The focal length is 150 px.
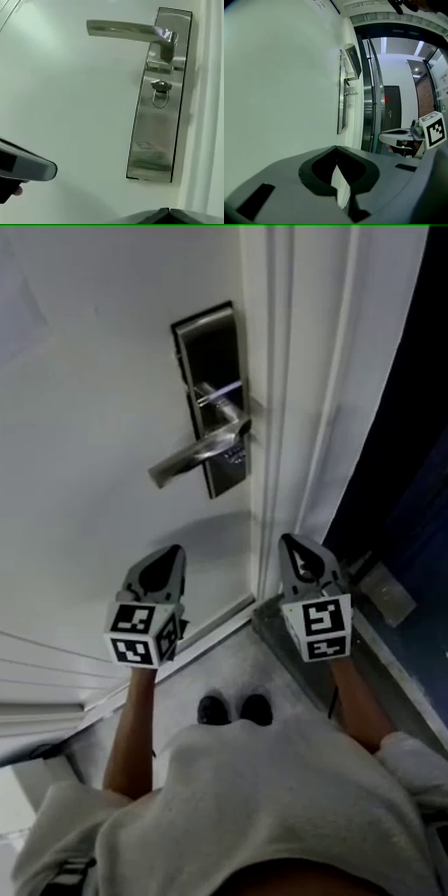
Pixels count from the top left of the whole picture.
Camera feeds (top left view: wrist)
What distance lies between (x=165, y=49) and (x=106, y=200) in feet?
0.82

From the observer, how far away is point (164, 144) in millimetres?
212

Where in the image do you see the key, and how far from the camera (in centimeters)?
[161,91], 23.2 centimeters

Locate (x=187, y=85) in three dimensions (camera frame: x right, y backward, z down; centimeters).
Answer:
(11.8, -22.8, -4.7)

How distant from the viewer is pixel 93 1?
0.34 metres

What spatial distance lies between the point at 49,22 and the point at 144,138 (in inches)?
13.63

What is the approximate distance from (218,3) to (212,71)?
0.16 meters

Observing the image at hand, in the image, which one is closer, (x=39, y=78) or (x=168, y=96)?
(x=168, y=96)

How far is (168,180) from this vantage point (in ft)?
0.66

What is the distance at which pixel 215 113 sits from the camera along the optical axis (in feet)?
0.58

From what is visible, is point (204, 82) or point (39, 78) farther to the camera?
point (39, 78)

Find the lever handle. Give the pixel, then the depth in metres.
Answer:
(122,29), 0.214 metres

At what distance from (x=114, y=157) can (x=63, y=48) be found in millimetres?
239

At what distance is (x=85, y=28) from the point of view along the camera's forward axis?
1.065 feet

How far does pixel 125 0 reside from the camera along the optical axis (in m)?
0.32

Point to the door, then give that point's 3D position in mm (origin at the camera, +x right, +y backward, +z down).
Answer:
(46, 115), at (-120, -294, 4)

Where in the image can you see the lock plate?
[153,141]

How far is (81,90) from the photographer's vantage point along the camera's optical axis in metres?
0.29

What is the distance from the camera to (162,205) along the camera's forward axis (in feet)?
0.64

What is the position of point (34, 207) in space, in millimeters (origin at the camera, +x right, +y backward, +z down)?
(-154, -257, 162)

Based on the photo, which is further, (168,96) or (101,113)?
(101,113)
